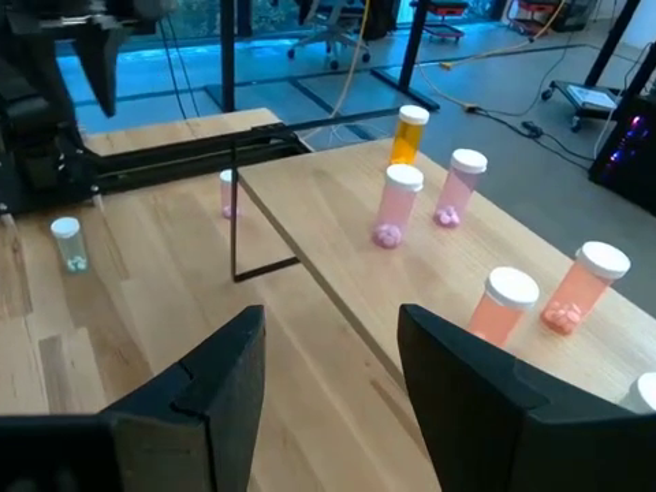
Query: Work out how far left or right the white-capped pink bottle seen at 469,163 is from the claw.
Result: right 121 millimeters
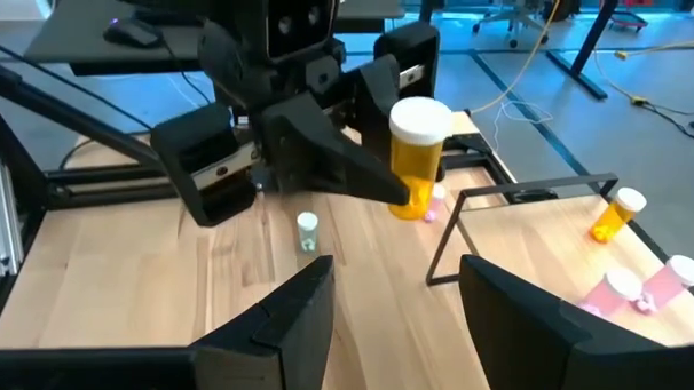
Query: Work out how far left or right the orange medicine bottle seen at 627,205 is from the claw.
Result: right 245 millimeters
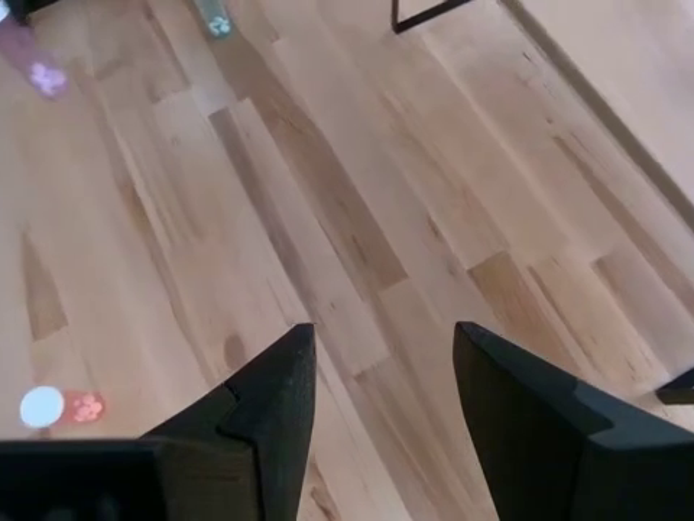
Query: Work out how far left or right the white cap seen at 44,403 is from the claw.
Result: left 214 millimeters
